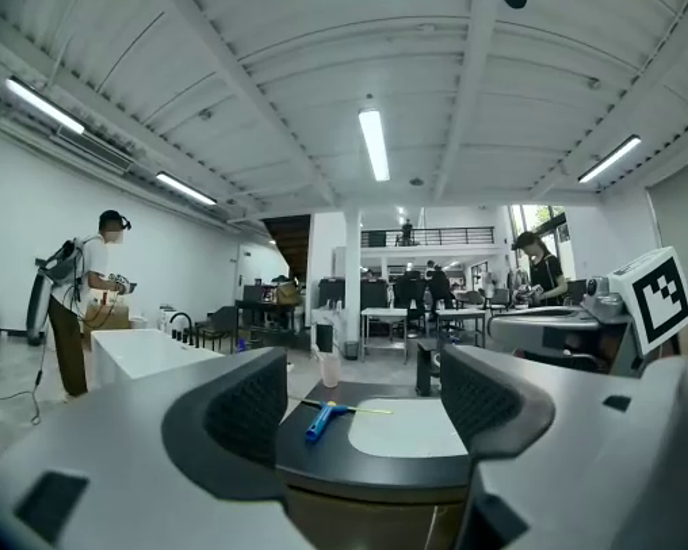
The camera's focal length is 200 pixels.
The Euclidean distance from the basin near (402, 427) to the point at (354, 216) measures 376 centimetres.
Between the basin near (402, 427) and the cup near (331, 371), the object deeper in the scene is the cup.
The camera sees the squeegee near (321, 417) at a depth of 57 centimetres.
